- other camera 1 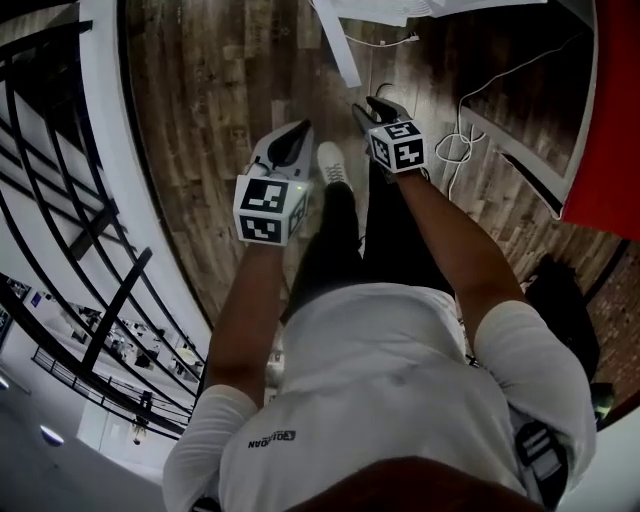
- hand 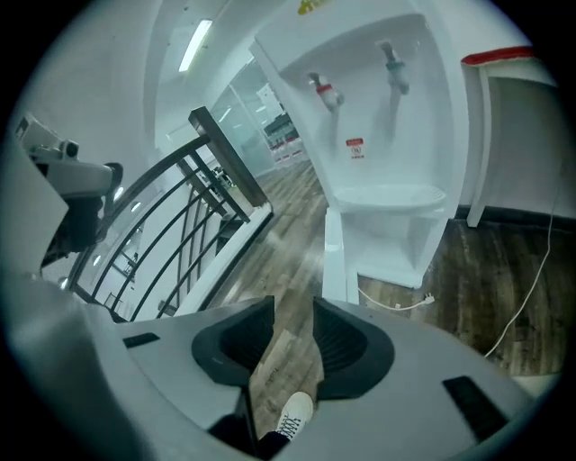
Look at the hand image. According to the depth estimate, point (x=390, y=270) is 490 mm from the camera.
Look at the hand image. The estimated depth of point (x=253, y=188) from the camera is 1377 mm.
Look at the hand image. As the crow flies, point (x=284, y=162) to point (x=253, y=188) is 1878 mm.
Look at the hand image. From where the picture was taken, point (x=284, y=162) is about 2869 mm away.
